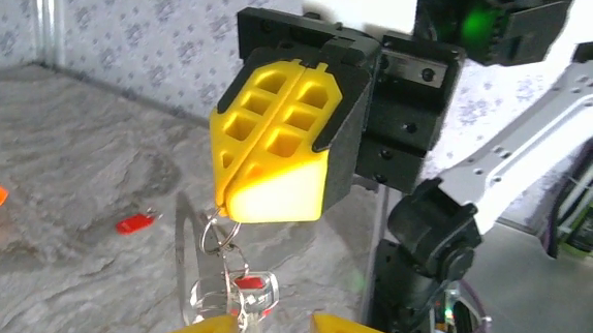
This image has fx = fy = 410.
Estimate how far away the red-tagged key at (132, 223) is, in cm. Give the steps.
True size ~ 4.4 cm
Edges: (118, 230), (151, 216)
Size in the image = sqrt((151 - 118)**2 + (230 - 216)**2) = 36 px
Distance from the camera = focal length * true size / size in the image = 410 * 4.4 / 36 = 50.1 cm
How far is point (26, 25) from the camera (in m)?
0.792
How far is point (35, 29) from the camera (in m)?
0.813
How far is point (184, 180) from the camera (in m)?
0.591
